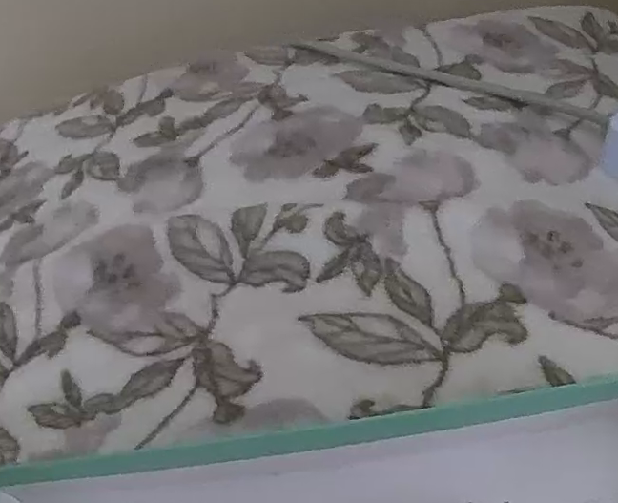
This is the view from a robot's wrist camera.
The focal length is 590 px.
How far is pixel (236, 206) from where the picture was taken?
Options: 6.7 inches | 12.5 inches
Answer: 12.5 inches
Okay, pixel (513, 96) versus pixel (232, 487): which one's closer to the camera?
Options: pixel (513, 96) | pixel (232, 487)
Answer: pixel (232, 487)
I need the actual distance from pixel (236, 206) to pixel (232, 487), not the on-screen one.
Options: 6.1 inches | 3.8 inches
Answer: 6.1 inches
